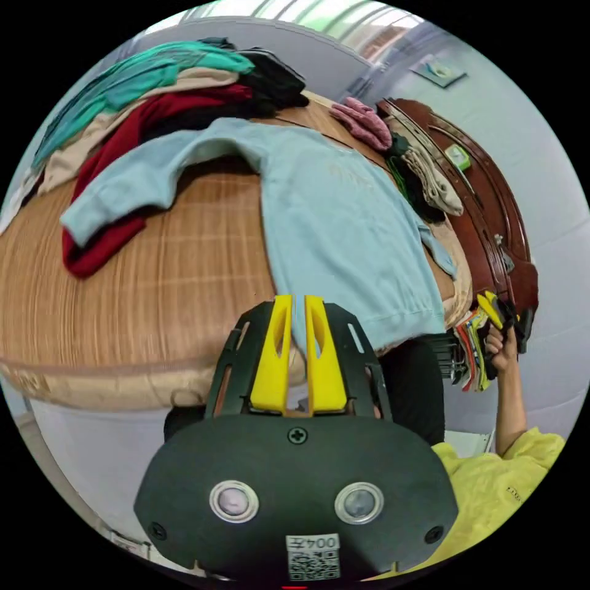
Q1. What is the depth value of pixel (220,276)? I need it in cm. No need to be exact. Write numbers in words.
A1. twenty-five centimetres

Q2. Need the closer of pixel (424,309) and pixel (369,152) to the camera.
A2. pixel (424,309)

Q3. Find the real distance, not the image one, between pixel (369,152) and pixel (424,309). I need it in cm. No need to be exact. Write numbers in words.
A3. eighty-two centimetres

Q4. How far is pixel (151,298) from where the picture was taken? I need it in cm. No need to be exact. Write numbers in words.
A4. nineteen centimetres

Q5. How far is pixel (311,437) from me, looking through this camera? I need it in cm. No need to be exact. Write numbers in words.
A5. five centimetres

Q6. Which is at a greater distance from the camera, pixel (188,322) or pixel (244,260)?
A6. pixel (244,260)

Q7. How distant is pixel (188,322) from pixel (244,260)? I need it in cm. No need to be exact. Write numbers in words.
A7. thirteen centimetres

